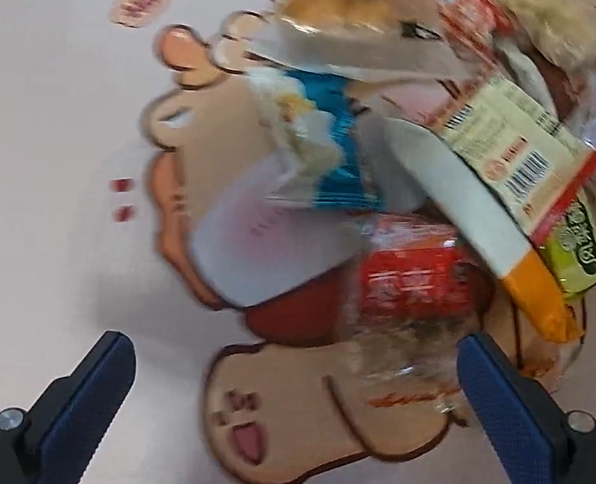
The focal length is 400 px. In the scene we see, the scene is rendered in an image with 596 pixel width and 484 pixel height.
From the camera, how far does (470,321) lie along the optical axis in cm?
15.6

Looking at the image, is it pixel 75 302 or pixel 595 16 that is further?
pixel 595 16

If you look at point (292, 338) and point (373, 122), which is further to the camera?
point (373, 122)

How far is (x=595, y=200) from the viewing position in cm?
19.7

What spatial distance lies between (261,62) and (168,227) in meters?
0.099

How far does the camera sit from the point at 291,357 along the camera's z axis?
165mm

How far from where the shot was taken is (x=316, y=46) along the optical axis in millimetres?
163

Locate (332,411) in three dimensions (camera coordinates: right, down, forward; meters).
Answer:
(0.015, 0.074, 0.162)

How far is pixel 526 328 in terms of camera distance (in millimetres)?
177

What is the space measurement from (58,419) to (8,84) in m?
0.214

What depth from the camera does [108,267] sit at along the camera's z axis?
16.6cm

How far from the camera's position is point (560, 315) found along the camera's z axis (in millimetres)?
143

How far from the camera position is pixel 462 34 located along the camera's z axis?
7.72 inches

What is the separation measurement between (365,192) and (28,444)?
0.148 metres

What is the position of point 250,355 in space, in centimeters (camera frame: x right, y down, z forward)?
(-2.0, 4.8, 16.4)

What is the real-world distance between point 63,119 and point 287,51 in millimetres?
123

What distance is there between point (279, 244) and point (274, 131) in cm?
5.4

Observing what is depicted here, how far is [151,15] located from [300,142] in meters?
0.132

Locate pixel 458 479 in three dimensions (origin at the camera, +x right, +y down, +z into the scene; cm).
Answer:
(7.8, 11.7, 15.8)

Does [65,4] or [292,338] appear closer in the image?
[292,338]

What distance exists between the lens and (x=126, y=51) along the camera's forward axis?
0.624ft
